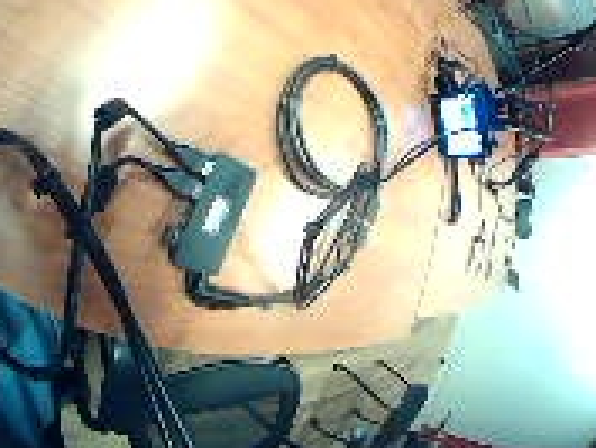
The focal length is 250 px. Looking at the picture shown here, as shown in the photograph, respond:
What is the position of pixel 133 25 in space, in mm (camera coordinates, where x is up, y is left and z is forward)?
(137, 130, 130)

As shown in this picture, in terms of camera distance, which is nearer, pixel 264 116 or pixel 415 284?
pixel 264 116

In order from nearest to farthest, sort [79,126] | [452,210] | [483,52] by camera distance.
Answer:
[79,126] → [452,210] → [483,52]

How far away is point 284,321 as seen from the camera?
26.8 centimetres

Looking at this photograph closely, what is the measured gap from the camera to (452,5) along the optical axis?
484 millimetres

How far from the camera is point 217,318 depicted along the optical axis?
0.22 meters

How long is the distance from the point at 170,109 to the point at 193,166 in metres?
0.05

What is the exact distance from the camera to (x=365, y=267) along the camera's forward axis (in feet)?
1.09

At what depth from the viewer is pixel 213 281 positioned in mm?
214

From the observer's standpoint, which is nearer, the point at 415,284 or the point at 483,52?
the point at 415,284

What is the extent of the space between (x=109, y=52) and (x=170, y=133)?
0.254 feet

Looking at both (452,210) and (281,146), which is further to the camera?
(452,210)

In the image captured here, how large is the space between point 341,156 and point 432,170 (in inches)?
9.55

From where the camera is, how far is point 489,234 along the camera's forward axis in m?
0.70

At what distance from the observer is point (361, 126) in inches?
11.57

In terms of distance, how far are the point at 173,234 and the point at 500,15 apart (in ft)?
6.08

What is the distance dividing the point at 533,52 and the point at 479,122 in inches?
74.14

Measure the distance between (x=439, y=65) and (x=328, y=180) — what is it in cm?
37.9

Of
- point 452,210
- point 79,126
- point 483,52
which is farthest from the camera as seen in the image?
point 483,52

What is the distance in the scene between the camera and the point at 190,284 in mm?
195

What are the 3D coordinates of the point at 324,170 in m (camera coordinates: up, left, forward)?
(0.056, -0.029, 0.266)

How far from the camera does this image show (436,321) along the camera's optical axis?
2.43 m

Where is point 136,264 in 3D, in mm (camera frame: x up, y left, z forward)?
(-36, 118, 174)
